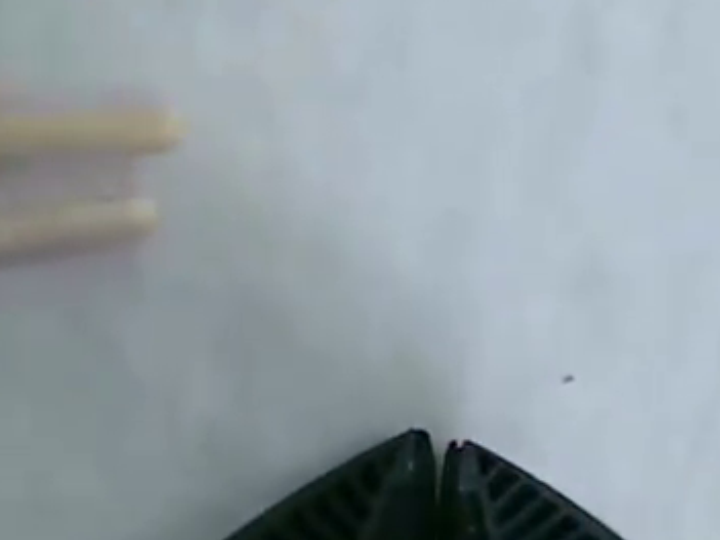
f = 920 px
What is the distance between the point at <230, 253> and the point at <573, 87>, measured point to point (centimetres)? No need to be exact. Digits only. 6
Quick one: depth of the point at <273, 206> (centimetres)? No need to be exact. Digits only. 14
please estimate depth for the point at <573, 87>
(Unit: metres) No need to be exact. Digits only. 0.14
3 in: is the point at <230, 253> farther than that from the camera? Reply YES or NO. YES
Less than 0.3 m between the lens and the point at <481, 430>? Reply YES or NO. YES
